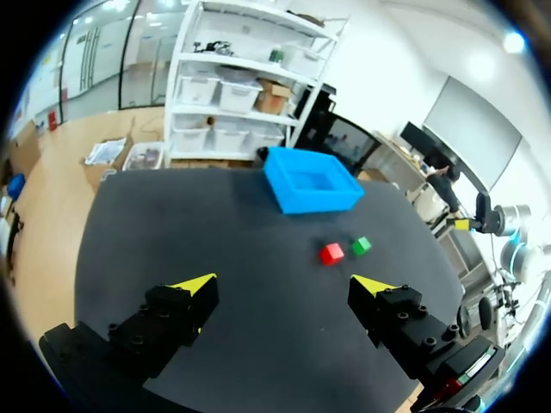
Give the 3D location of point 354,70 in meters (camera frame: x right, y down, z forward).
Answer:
(0.842, -1.671, 1.558)

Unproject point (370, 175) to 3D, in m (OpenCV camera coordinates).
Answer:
(1.443, -0.574, 2.730)

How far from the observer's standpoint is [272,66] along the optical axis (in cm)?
102.9

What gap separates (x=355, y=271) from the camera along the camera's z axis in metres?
0.35

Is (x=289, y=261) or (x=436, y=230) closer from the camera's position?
(x=289, y=261)

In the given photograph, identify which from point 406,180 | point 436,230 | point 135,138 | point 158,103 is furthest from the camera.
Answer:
point 406,180

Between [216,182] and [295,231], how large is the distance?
0.663 feet

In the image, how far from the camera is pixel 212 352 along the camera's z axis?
16.9 centimetres

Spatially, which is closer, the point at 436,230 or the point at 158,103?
the point at 436,230

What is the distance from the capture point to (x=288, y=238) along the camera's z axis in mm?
350

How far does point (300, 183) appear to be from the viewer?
0.49m

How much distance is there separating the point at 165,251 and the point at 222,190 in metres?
0.18

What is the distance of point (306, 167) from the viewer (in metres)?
0.53

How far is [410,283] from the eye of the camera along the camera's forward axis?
1.270 feet

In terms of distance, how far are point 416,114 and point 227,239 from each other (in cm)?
361.6

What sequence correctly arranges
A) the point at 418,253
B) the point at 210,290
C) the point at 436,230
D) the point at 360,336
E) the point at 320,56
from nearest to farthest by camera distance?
1. the point at 210,290
2. the point at 360,336
3. the point at 418,253
4. the point at 320,56
5. the point at 436,230

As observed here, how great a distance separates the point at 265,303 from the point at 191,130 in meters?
1.36

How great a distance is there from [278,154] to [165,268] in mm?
367

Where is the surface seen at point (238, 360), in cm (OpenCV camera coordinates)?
(-5.8, 19.6, 17.3)

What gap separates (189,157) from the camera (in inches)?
52.59

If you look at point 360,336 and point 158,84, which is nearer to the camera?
point 360,336

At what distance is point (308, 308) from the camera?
0.862ft

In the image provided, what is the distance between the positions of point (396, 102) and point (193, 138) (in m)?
2.80
